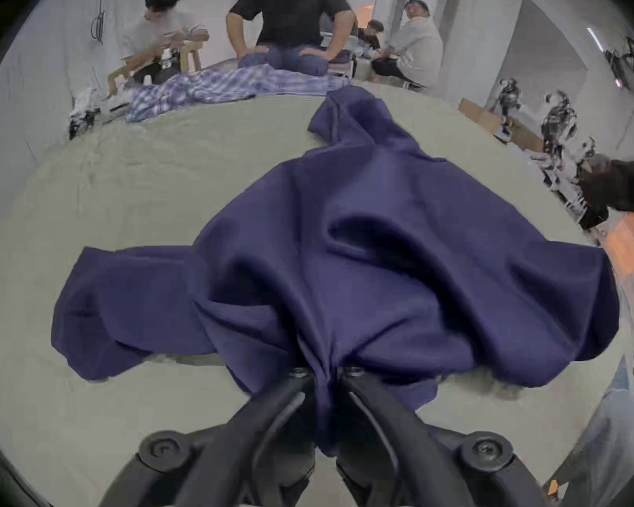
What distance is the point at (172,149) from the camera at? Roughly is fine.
The camera is 27cm from the point at (172,149).
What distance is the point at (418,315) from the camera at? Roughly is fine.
The camera is 11cm from the point at (418,315).
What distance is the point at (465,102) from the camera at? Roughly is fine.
The camera is 178cm from the point at (465,102).
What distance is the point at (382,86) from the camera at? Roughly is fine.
The camera is 73cm from the point at (382,86).
